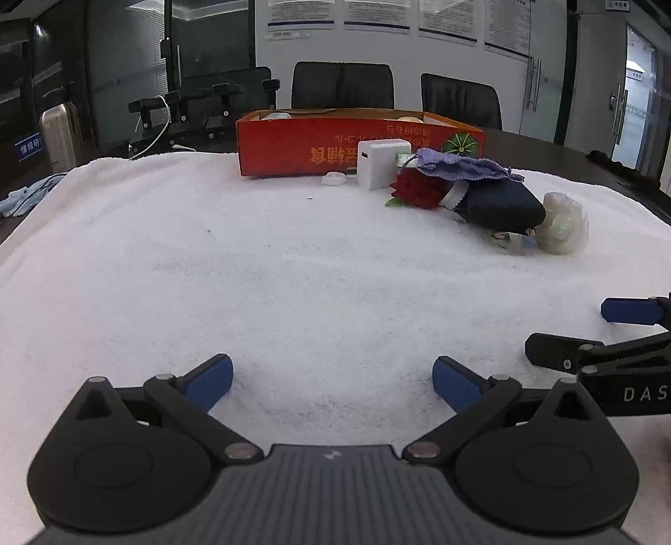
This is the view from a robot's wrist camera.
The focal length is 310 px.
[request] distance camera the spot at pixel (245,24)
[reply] 203.2cm.
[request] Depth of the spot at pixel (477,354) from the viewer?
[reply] 15.7cm.
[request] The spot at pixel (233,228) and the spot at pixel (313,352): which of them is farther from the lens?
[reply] The spot at pixel (233,228).
